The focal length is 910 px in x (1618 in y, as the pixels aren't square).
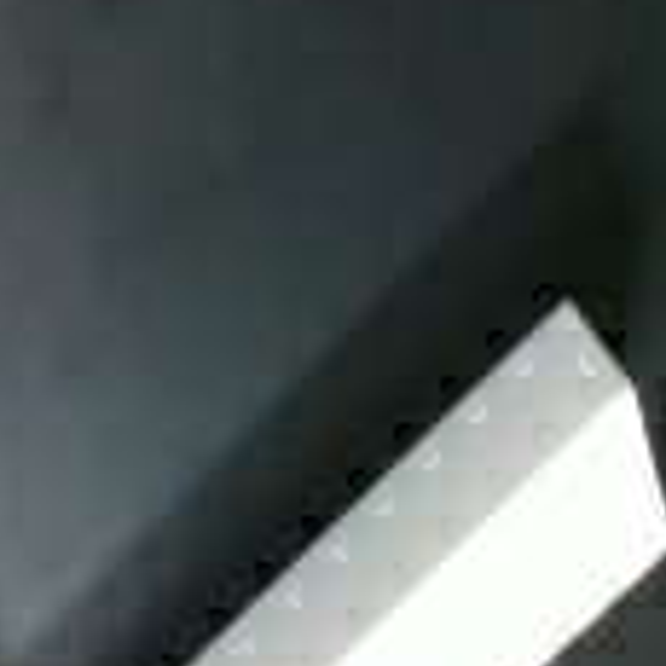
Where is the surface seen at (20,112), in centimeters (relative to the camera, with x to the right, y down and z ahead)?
(-6.0, -2.4, 17.3)

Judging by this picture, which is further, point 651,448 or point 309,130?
point 651,448

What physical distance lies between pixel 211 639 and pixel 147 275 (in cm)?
4.8

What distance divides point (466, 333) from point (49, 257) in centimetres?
8.6

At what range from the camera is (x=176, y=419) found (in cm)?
18.8

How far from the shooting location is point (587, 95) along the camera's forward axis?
0.620 feet

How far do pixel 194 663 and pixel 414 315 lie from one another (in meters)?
0.06

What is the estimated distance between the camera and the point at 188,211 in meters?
0.18

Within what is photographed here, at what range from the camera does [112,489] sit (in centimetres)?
18.9

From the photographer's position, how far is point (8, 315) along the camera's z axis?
0.588 feet

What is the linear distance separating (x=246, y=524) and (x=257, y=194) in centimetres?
4.1

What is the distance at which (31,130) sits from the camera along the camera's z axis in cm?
17.4

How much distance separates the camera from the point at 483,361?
0.20 m

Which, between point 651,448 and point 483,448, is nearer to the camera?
point 483,448

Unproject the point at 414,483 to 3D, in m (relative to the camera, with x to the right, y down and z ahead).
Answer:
(0.017, 0.017, 0.189)

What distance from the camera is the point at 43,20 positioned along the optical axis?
17.0 centimetres

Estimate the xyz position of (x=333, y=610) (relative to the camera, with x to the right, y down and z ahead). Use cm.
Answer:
(0.0, 3.1, 18.2)

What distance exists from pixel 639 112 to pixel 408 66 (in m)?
0.05

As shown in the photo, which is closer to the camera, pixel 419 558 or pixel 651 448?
pixel 419 558

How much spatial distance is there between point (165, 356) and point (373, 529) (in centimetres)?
4.7

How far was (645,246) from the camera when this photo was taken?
0.20 meters
